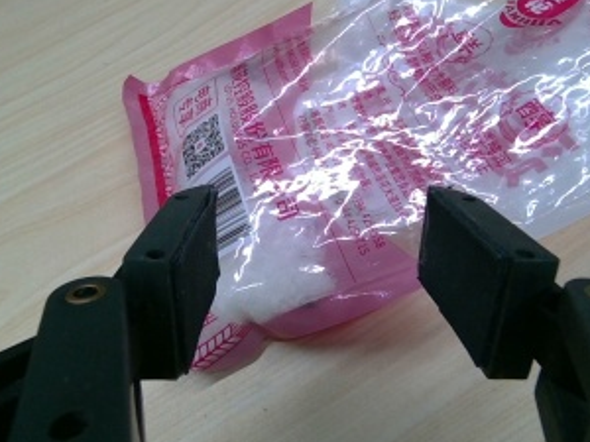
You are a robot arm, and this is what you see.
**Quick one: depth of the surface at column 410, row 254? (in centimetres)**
13.5

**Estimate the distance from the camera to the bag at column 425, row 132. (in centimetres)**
14.5

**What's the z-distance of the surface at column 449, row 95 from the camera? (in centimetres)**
14.8

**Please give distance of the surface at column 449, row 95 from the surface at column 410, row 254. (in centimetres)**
5.8

